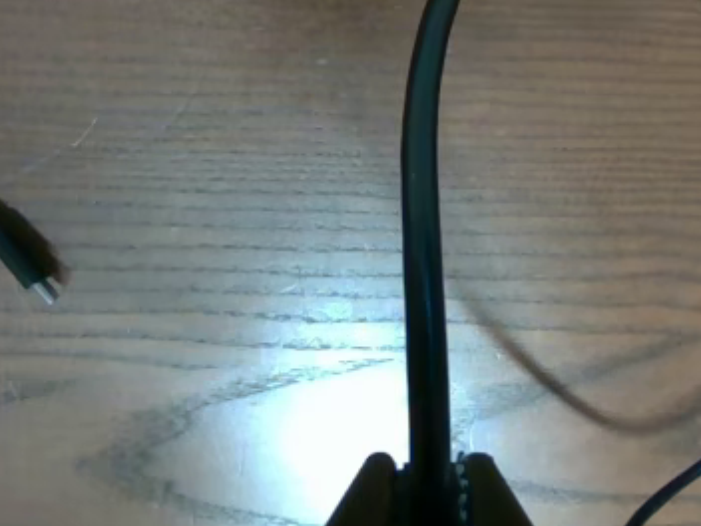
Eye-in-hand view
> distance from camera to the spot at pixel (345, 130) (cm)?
19.8 centimetres.
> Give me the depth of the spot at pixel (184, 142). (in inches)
7.8 inches.
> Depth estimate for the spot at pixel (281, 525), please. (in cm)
24.5 centimetres.
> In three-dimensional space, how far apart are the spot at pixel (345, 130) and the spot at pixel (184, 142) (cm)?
4.7 centimetres.
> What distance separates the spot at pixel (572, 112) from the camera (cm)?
20.0 centimetres.
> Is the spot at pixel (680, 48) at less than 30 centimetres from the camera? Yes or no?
Yes.
